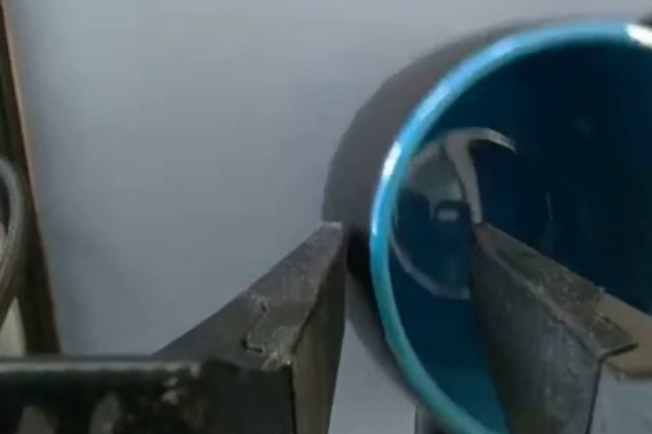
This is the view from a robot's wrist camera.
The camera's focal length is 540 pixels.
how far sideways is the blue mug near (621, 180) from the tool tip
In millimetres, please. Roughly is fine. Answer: For the blue mug near (621, 180): 63 mm right.
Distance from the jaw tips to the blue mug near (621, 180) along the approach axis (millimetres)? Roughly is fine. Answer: It's 42 mm.
